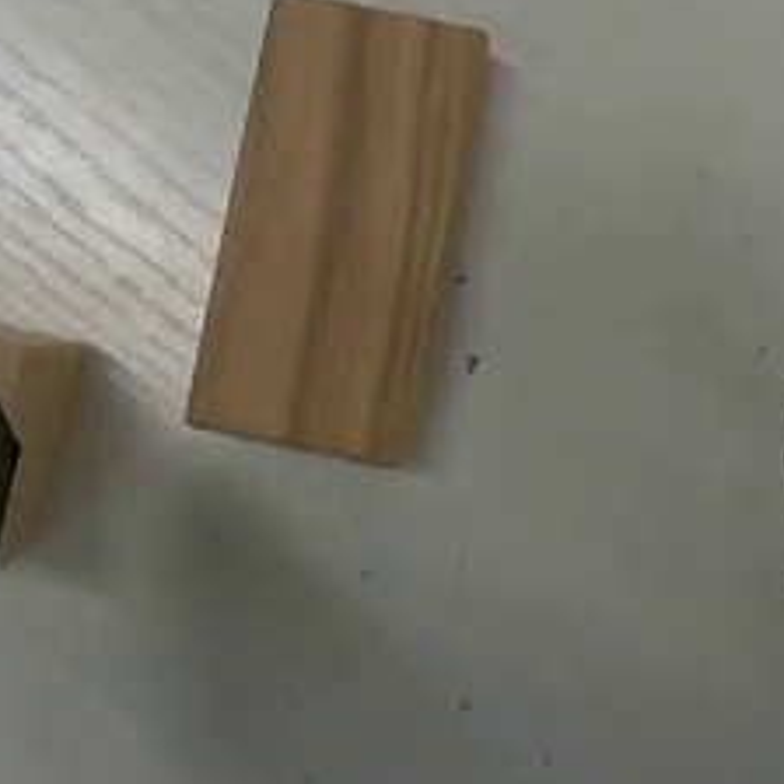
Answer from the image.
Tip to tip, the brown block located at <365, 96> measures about 5.8 cm.
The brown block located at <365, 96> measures 3.0 cm across.
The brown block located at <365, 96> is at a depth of 17.9 cm.
